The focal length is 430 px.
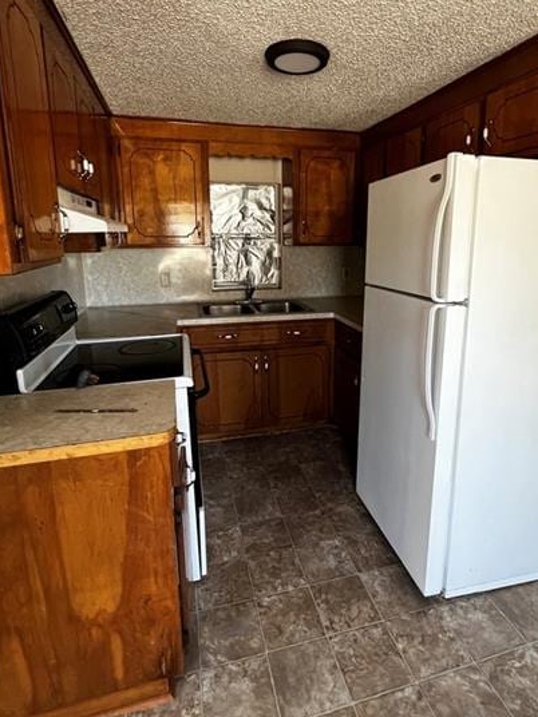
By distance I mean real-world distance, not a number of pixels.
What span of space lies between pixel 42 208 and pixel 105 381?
29.3 inches

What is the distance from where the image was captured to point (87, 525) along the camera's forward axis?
1.30 m

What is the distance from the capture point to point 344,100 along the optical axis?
2.33m

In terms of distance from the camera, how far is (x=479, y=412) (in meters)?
1.61

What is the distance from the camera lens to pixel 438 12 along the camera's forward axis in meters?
1.36

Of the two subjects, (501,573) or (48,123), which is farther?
(501,573)

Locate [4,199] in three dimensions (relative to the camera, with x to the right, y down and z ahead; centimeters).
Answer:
(-61, -38, 99)

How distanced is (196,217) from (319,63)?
4.94 ft

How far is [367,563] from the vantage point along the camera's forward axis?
6.74 feet

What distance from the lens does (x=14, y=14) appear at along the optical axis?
106 centimetres

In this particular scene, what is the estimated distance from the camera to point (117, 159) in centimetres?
278

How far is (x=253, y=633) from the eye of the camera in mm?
1748

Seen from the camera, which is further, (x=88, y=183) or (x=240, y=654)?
(x=88, y=183)

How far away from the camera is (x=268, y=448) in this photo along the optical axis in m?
3.07

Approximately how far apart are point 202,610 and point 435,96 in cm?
275

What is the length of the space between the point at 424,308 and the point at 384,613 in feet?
4.00

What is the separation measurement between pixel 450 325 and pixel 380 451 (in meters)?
0.85

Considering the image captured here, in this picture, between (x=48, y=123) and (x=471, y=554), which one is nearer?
(x=48, y=123)

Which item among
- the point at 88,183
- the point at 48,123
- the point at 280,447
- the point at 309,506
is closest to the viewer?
the point at 48,123

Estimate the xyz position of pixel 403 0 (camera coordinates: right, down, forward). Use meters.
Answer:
(0.45, -1.21, 1.29)

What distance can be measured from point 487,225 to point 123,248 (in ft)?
8.08

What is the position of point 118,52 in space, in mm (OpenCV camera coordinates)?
(-655, -1343, 1757)

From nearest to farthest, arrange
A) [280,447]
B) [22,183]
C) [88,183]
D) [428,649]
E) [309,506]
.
[22,183], [428,649], [88,183], [309,506], [280,447]
